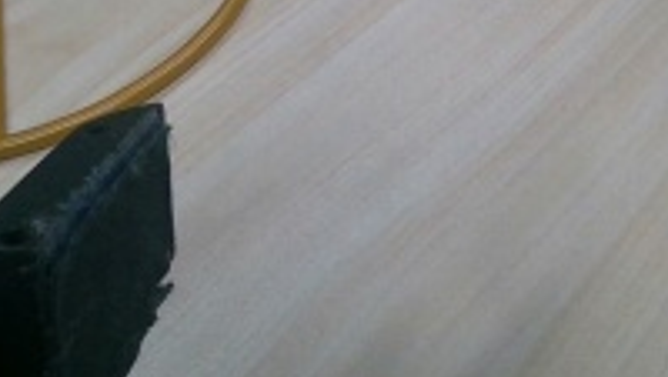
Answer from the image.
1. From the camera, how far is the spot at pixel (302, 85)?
~18.2 cm
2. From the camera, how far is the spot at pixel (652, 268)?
~15.7 cm
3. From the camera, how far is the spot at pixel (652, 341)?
~14.9 cm
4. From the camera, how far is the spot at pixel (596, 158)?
~17.1 cm
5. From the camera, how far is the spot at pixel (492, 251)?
~15.9 cm
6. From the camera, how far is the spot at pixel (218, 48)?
~18.8 cm
